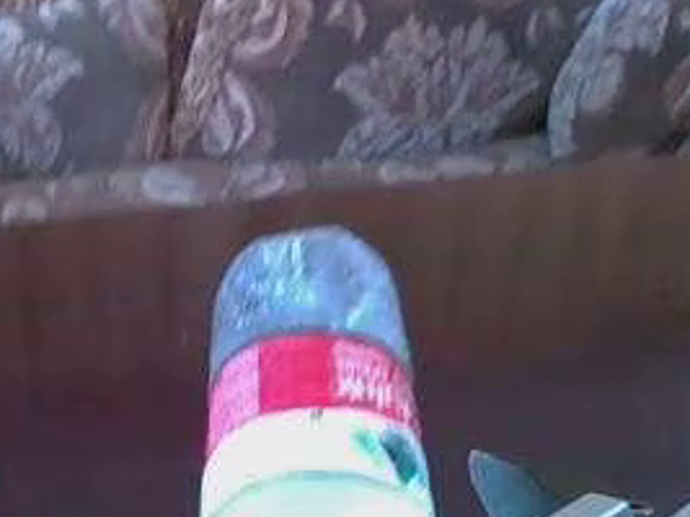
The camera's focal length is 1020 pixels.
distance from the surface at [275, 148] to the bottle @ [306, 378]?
My estimate is 115 cm.
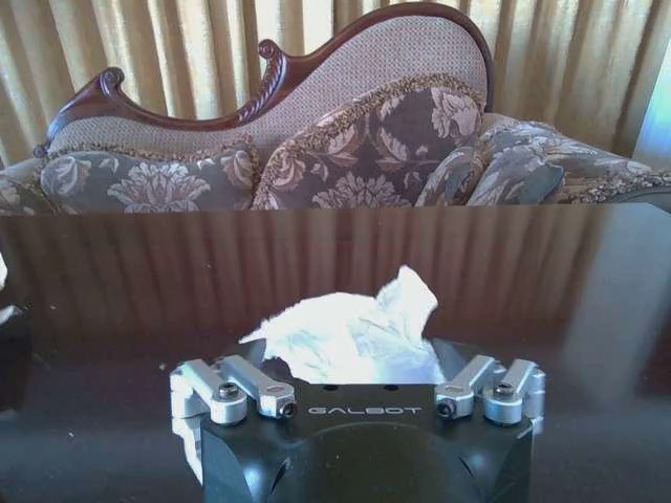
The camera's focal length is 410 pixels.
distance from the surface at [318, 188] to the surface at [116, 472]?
My estimate is 116 cm.
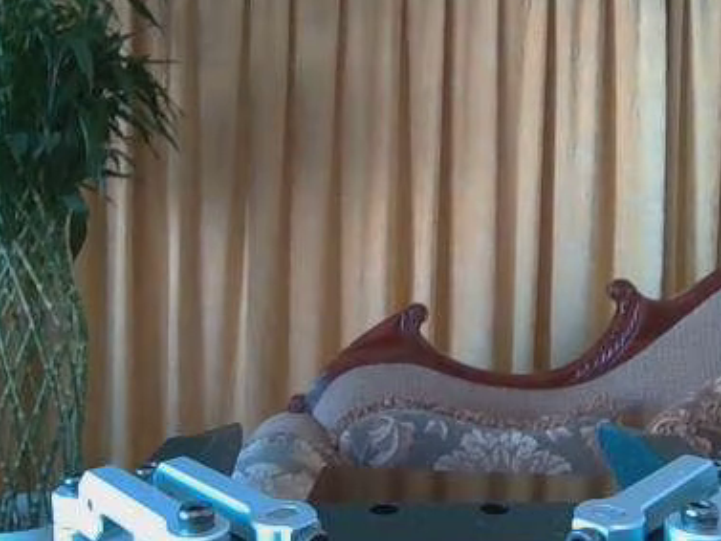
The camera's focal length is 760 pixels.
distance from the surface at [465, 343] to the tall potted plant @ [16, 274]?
My estimate is 141 cm.
